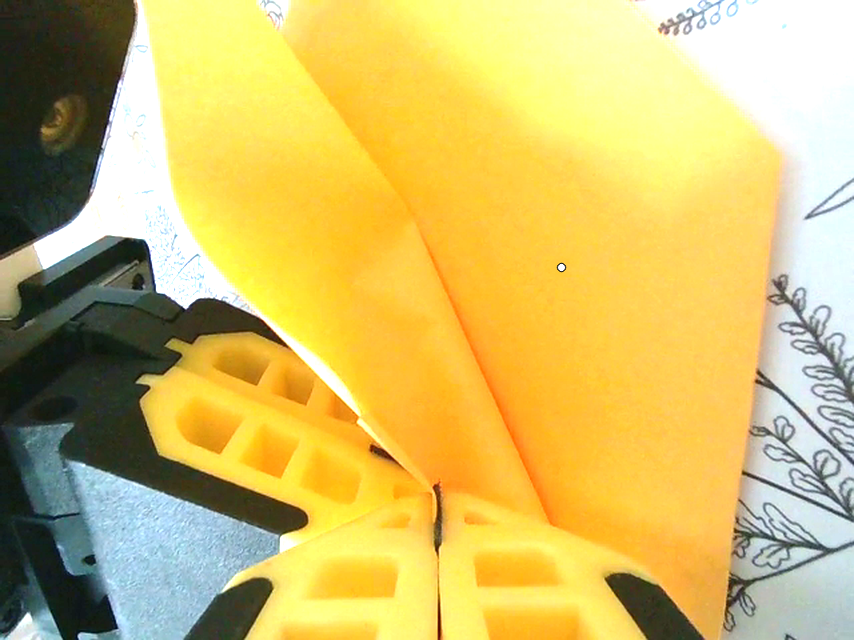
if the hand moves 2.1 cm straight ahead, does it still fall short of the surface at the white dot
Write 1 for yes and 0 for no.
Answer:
0
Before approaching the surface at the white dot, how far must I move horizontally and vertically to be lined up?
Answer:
Right: 2.0 cm, up: 4.4 cm
